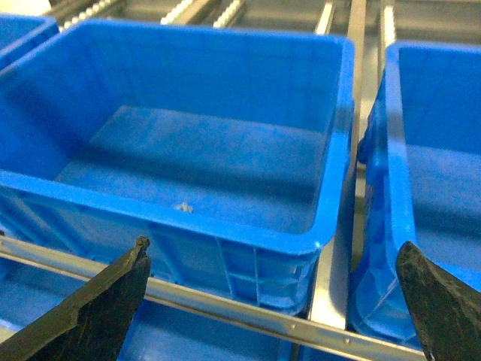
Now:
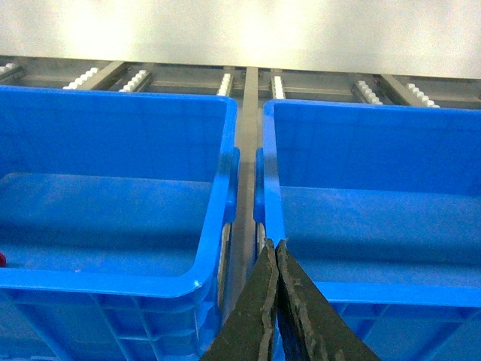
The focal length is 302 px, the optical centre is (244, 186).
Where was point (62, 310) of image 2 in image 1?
[186, 244]
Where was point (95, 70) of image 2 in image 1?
[191, 0]
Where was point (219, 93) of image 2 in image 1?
[319, 28]
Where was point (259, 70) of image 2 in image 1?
[367, 0]
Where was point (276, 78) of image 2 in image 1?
[387, 10]
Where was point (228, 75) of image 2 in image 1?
[329, 5]
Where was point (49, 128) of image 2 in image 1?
[158, 65]
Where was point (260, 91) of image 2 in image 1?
[367, 26]
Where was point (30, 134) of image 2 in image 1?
[141, 70]
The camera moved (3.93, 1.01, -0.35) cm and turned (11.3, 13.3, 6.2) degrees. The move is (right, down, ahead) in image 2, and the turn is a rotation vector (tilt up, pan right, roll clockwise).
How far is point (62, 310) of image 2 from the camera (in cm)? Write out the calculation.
In image 1: (186, 244)
Lens distortion: small
With the camera's turn undone = (186, 244) rotated by (-11.3, -13.3, -6.2) degrees = (113, 328)
Disparity in x = 113 - 62 = 51 px
Pixels from centre = 113 - 244 = -131 px
Depth = (focal length × move right - pixels from centre × move ahead) / disparity = (302 × 3.93 - (-131) × (-0.35)) / 51 = (1186.86 - 45.85) / 51 = 1141.01 / 51 = 22.4 cm
